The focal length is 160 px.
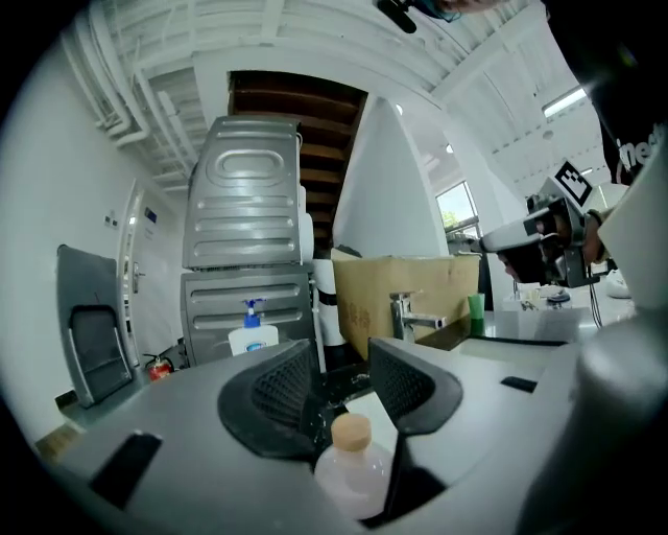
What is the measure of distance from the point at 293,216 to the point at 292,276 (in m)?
0.250

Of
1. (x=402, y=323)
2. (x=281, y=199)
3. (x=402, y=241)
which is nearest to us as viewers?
(x=402, y=323)

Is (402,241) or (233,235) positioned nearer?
(233,235)

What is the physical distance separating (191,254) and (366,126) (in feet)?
6.116

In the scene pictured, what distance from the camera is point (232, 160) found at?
54.1 cm

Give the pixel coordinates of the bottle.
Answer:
(351, 469)

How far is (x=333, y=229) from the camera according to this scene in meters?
2.424

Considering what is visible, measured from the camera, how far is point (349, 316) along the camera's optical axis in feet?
2.363

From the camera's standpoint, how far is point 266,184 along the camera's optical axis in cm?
59.7

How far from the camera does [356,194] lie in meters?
1.697

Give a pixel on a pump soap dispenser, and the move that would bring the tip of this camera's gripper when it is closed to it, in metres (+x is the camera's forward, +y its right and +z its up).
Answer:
(249, 335), offset (0.147, -0.167, -0.076)

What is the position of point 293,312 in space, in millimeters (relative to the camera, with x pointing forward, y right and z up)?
(583, -163, -181)

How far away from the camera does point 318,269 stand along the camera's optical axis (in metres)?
1.315

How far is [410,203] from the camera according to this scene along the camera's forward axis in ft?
3.345

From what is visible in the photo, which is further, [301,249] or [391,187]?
[391,187]

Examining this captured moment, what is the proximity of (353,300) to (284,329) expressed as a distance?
307 millimetres

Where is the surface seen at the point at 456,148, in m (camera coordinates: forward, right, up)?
(1.215, 1.300, 1.265)

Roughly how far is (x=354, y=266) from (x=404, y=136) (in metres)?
1.126

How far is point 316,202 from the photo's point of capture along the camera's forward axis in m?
1.817
